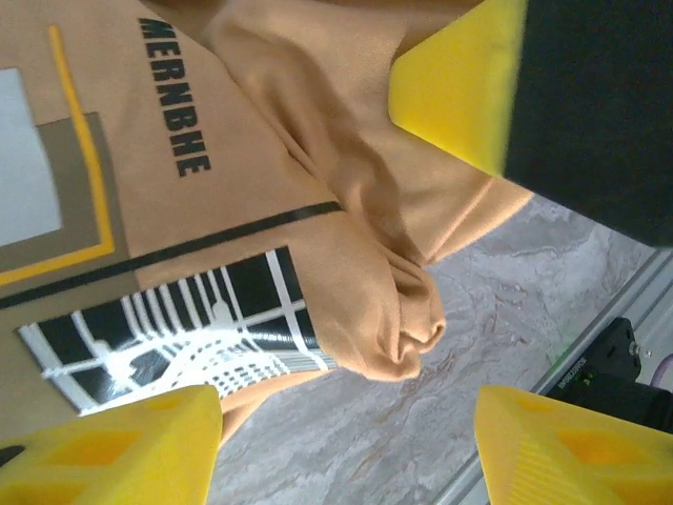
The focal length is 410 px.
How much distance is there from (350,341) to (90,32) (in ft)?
0.34

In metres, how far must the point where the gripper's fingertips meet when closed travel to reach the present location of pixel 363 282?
0.04

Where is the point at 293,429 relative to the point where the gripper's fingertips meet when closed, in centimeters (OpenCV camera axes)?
(-2.8, 6.5, 14.0)

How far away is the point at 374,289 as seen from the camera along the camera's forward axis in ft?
0.38

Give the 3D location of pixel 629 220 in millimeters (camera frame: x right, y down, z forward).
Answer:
(50, -6, 71)

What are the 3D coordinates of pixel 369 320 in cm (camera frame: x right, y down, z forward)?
(0.8, 1.9, 11.5)

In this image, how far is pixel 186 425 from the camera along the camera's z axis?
7.6 centimetres

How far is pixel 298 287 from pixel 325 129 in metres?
0.04

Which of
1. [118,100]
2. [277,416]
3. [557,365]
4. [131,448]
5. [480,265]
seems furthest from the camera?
[557,365]

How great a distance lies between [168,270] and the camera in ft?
0.35

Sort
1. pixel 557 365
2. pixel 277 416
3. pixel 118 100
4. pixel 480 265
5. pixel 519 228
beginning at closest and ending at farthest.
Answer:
pixel 118 100 → pixel 277 416 → pixel 480 265 → pixel 519 228 → pixel 557 365

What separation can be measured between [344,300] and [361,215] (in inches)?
1.05

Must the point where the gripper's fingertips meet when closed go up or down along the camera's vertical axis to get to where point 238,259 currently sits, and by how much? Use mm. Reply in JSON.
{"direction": "up", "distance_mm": 33}

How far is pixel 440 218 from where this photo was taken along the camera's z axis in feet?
0.39

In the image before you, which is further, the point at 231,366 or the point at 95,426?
the point at 231,366

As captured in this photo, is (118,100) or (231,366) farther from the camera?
(231,366)

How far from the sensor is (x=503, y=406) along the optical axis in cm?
7.8

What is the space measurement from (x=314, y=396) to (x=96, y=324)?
0.16 metres

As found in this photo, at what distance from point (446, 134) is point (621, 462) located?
0.220 ft

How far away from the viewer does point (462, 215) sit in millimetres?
117

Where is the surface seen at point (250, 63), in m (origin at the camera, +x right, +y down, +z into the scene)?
(-0.024, -0.050, 0.109)

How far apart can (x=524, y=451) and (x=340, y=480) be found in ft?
0.69

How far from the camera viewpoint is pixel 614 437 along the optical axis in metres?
0.07

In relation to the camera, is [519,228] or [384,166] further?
[519,228]

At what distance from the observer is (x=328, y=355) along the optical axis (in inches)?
4.75

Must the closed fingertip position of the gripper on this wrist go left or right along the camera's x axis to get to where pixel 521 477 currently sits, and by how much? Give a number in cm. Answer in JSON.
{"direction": "right", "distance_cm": 3.0}

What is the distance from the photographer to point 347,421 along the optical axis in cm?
25.1
